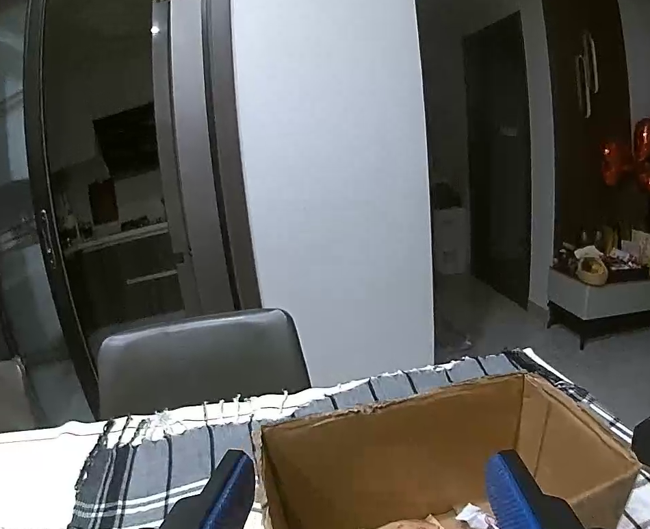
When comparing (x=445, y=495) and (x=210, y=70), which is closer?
(x=445, y=495)

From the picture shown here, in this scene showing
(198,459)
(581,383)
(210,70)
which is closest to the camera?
(198,459)

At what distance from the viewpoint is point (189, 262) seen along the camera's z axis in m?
1.579

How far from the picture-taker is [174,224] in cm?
154.8

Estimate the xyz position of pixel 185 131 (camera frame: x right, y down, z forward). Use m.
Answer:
(-0.496, -0.485, 1.399)

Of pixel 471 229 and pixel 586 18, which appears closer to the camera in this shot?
pixel 586 18

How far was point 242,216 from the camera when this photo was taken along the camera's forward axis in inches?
52.03

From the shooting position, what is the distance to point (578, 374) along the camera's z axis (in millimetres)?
1775

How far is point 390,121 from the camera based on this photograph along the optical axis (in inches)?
51.35

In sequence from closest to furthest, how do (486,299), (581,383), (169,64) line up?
(169,64)
(581,383)
(486,299)

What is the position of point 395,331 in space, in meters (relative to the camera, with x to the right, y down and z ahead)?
(0.250, 0.236, 1.474)

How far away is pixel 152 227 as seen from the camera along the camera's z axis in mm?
3116

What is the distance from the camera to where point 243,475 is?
10.4 cm

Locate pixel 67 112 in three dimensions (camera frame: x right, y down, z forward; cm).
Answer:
(-219.7, -140.4, 295.5)

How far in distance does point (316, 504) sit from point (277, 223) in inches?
42.73

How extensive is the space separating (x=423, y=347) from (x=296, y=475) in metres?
1.275

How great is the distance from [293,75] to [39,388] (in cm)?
156.8

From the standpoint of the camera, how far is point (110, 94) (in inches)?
117.54

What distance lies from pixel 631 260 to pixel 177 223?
7.971 feet

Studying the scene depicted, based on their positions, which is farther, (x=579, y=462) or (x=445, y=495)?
(x=445, y=495)

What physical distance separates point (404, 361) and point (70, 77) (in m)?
3.496

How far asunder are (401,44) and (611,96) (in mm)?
1766

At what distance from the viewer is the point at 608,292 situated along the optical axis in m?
1.954
